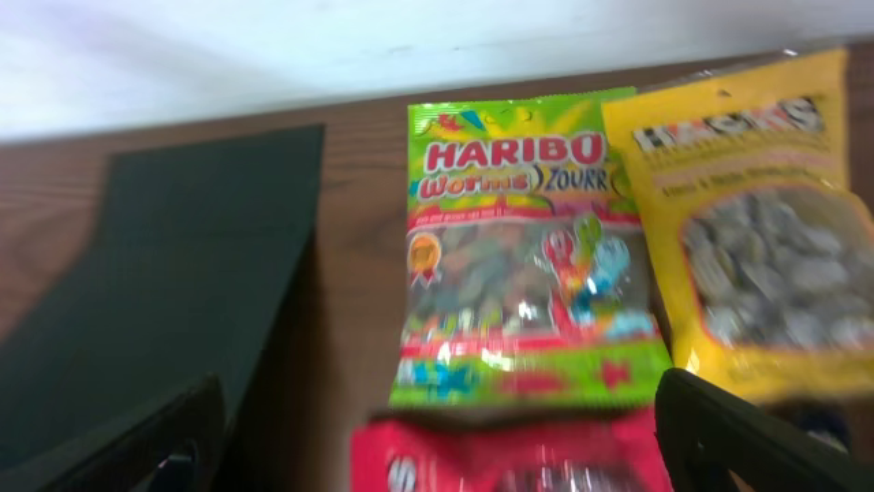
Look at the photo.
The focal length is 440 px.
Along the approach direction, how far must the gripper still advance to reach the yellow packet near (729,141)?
15.5 centimetres
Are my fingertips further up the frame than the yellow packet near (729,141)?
no
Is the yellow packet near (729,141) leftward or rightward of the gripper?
right
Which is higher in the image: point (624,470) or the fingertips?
the fingertips
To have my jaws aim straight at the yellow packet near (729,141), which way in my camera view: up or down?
up
